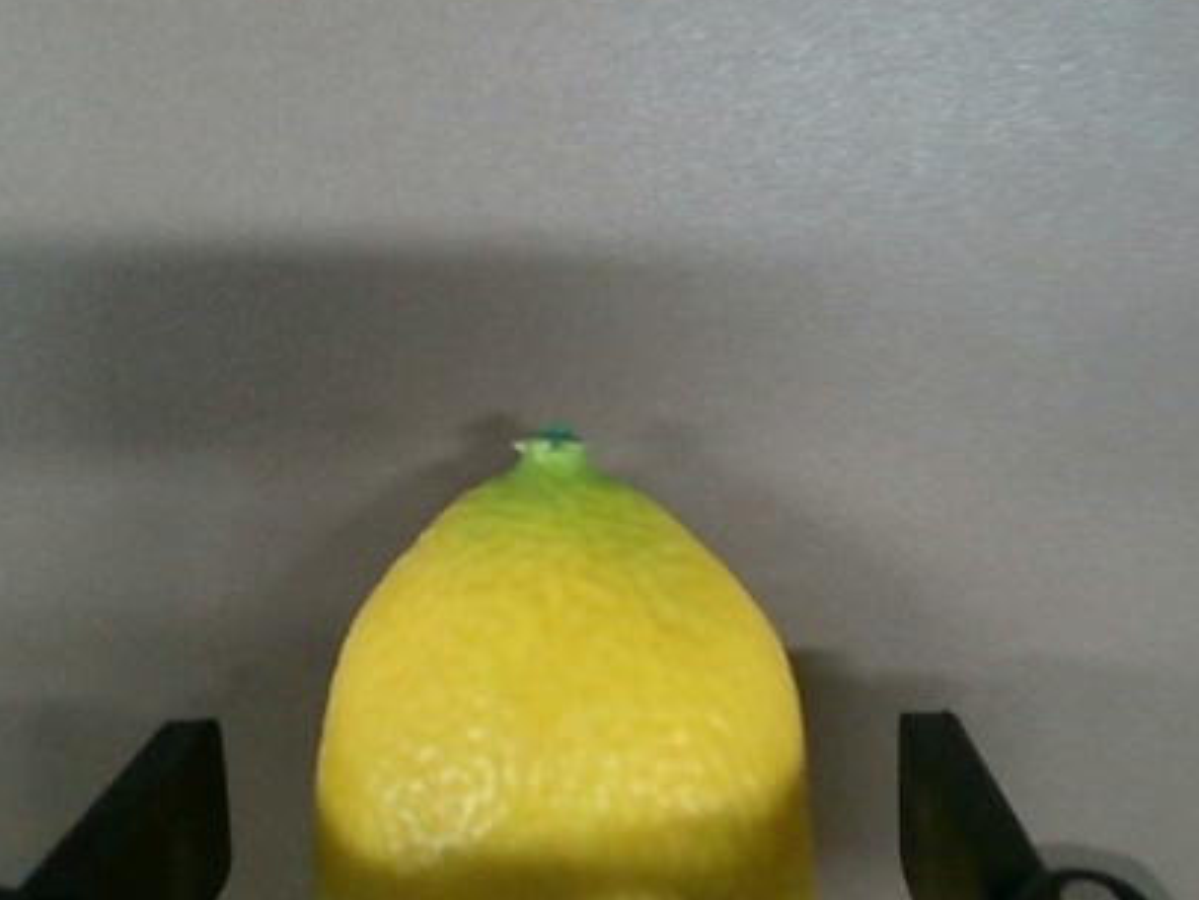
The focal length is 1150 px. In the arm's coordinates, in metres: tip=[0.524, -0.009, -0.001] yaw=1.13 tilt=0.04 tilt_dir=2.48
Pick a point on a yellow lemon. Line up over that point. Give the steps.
Yellow lemon: pixel (563, 741)
Where the gripper would land: (565, 732)
Error right in the picture ~ 0.003 m
Error up in the picture ~ 0.020 m
Picture right, in the arm's axes = (cos(yaw), sin(yaw)) = (cos(1.13), sin(1.13)) = (0.427, 0.904)
Picture up, in the arm's axes = (-sin(yaw), cos(yaw)) = (-0.904, 0.427)
Move = error right * picture right + error up * picture up = 0.003 * (0.427, 0.904) + 0.020 * (-0.904, 0.427) = (-0.017, 0.011) m
Target = tip + move = (0.524, -0.009) + (-0.017, 0.011) = (0.507, 0.002) m
Distance to move = sqrt((-0.017)**2 + 0.011**2) = 0.02025 m
Lined up to begin with (within 0.02 m)? 0.02025 >= 0.02, so no
